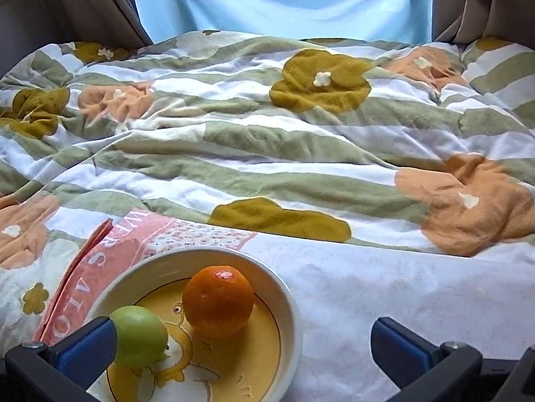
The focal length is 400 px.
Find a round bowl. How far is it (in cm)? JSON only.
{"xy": [174, 265], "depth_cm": 39.2}
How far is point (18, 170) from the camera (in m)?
0.91
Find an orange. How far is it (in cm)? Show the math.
Location: (218, 299)
Opposite edges: (187, 320), (249, 283)
Apparent size = sqrt((249 - 187)^2 + (320 - 283)^2) = 72 px
Physical size: about 6.2 cm
Depth = focal length * physical size / apparent size = 400 * 6.2 / 72 = 34.4 cm
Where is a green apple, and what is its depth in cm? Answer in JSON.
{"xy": [142, 332], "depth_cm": 31.6}
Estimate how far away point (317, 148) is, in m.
0.80
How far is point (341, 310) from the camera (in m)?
0.35
